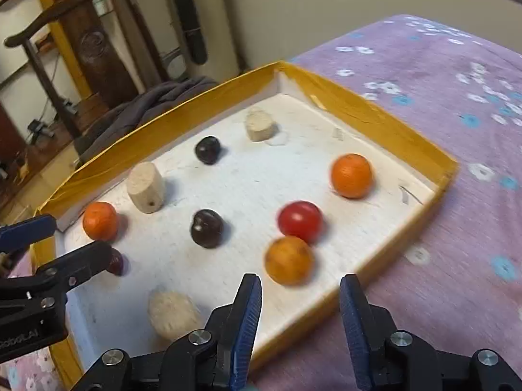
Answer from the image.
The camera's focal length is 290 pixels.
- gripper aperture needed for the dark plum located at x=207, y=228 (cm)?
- Measured across, the dark plum located at x=207, y=228 comes to 2.5cm.
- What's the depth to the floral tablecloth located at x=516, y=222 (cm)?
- The estimated depth of the floral tablecloth located at x=516, y=222 from the camera is 19.8cm.
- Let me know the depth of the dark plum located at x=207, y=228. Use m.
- Looking through the camera, the dark plum located at x=207, y=228 is about 0.204m away.
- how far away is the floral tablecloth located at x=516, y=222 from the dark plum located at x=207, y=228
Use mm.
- The distance from the dark plum located at x=207, y=228 to the floral tablecloth located at x=516, y=222 is 249mm.
